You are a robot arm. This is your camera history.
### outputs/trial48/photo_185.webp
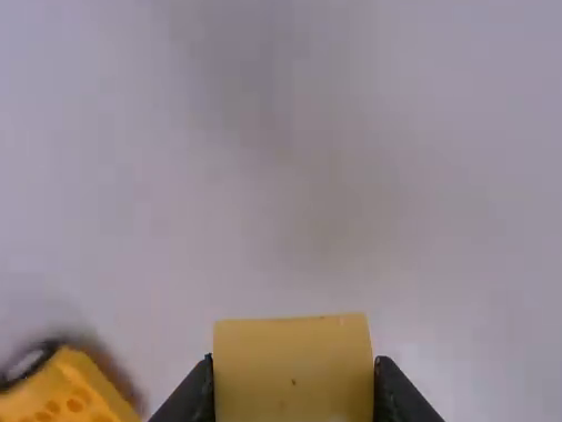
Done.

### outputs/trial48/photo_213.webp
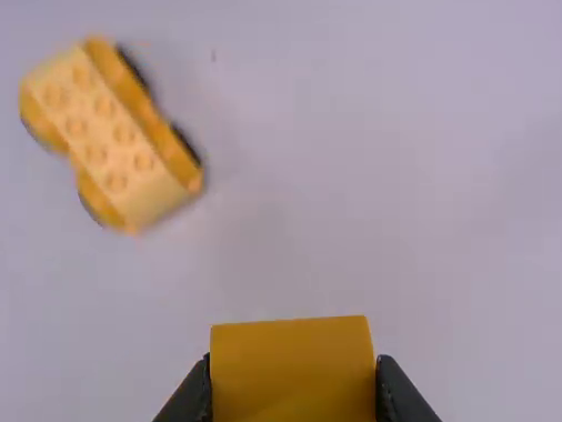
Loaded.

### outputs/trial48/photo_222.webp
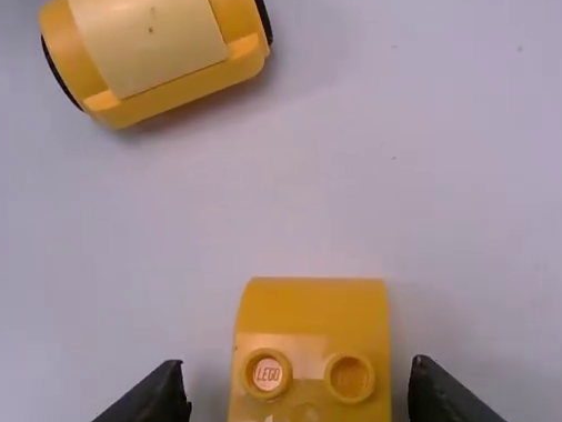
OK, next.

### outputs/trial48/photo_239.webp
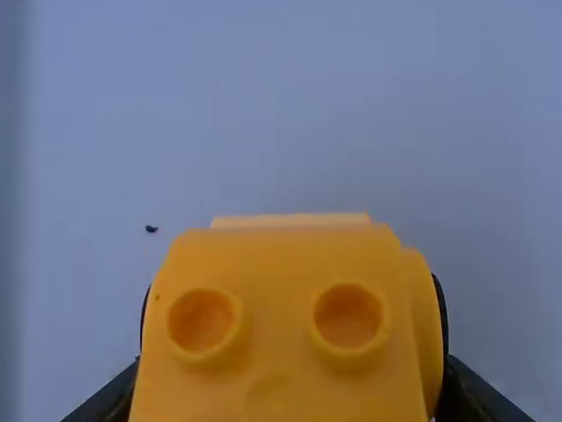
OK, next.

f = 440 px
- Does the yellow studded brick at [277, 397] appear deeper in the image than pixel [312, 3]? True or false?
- False.
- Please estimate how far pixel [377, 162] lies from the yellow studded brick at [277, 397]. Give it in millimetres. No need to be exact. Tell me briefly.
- That's roughly 84 mm.
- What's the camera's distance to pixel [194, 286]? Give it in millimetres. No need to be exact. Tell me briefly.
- Maybe 68 mm.
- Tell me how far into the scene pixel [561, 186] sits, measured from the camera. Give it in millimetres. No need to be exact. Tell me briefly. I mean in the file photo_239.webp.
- Close to 125 mm.
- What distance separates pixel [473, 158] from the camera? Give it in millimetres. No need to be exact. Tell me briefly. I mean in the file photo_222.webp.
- The camera is 118 mm from pixel [473, 158].
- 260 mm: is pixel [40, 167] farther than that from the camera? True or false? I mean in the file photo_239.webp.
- False.
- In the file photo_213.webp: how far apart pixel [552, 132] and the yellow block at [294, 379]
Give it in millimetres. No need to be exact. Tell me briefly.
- Best guess: 261 mm.
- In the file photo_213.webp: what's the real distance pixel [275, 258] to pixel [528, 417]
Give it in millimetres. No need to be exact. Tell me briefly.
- I'd say 197 mm.
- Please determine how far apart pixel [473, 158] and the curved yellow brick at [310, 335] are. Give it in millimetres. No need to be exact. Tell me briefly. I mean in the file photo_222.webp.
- Around 70 mm.
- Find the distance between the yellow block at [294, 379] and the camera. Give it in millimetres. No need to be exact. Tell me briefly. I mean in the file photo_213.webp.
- The yellow block at [294, 379] sits about 82 mm away.
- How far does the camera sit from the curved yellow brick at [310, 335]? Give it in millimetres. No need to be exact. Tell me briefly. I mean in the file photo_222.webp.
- I'd say 84 mm.
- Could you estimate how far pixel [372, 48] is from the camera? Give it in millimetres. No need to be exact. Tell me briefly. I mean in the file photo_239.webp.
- Maybe 141 mm.
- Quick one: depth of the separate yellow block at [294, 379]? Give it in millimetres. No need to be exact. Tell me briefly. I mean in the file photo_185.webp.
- 83 mm from the camera.
